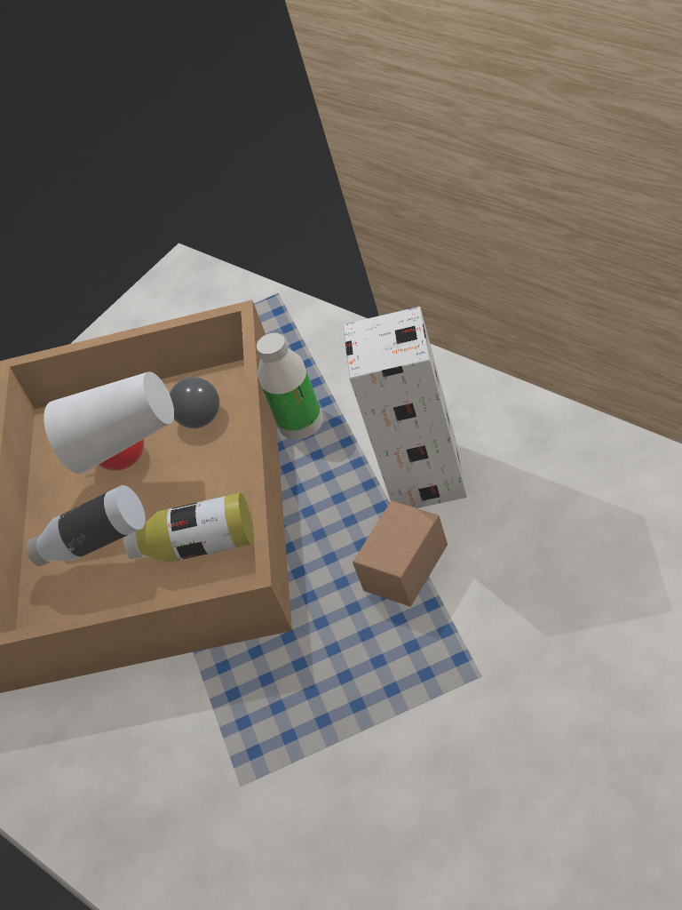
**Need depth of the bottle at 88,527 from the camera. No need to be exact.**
Roughly 1.4 m from the viewpoint.

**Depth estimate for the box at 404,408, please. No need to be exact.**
1.3 m or so.

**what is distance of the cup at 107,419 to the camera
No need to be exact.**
Depth: 1.4 m.

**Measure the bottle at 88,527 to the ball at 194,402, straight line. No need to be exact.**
That's roughly 0.2 m.

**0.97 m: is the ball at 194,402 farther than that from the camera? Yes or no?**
Yes.

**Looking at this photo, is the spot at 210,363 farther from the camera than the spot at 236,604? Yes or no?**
Yes.

